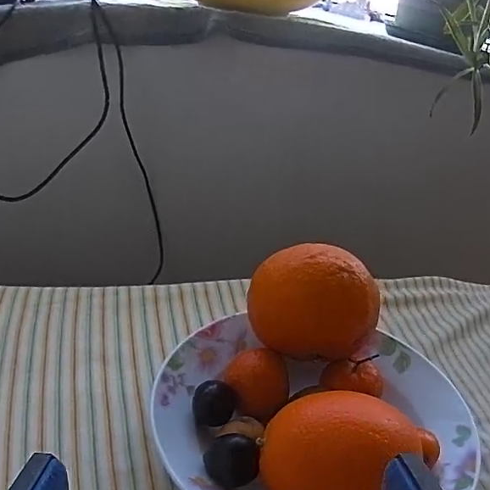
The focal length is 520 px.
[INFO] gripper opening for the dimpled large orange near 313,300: 7.1 centimetres
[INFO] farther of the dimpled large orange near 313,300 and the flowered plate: the flowered plate
